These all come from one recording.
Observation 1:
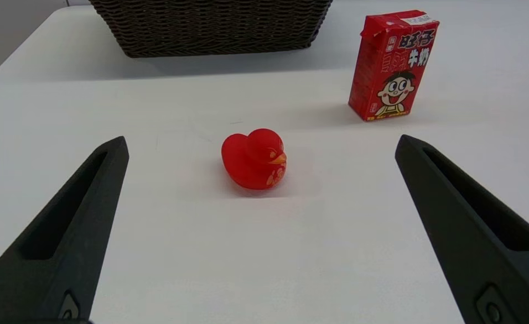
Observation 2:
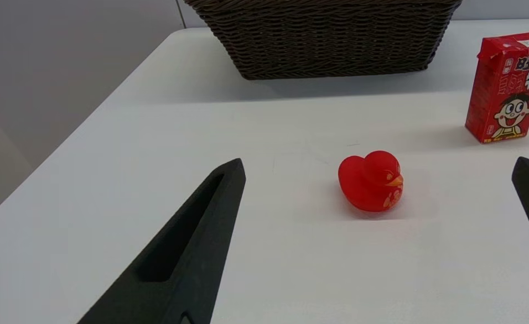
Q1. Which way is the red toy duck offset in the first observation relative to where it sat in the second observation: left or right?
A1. left

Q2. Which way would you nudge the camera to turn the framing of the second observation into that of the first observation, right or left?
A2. right

